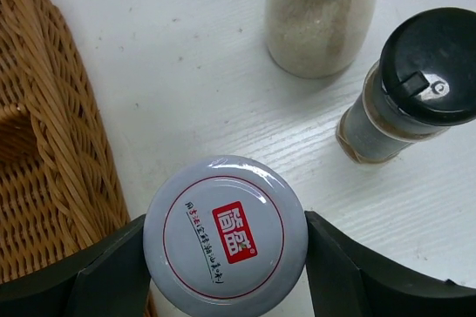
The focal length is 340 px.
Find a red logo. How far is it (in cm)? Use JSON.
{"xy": [232, 225], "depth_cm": 11.8}
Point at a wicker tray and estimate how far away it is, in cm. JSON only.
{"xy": [42, 195], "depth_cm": 22.9}
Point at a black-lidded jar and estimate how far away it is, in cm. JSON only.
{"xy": [441, 72], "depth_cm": 11.2}
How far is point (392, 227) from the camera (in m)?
0.21
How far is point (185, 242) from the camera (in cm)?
11.8
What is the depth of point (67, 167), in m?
0.17
